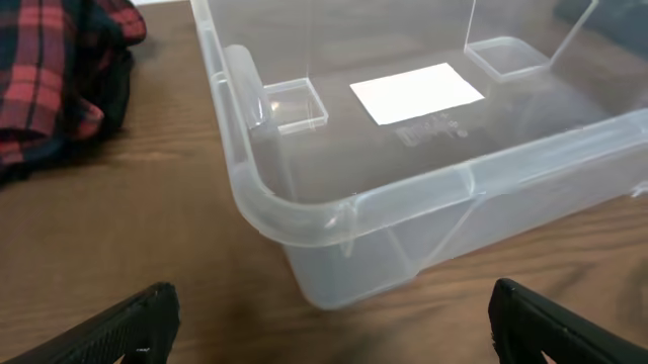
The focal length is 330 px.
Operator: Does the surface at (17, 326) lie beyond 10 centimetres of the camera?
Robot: yes
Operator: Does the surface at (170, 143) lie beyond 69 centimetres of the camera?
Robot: no
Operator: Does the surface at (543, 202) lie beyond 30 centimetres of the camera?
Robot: no
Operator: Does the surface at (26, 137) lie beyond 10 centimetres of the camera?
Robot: yes
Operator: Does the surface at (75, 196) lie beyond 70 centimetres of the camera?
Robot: no
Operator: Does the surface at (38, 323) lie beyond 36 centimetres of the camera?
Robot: no
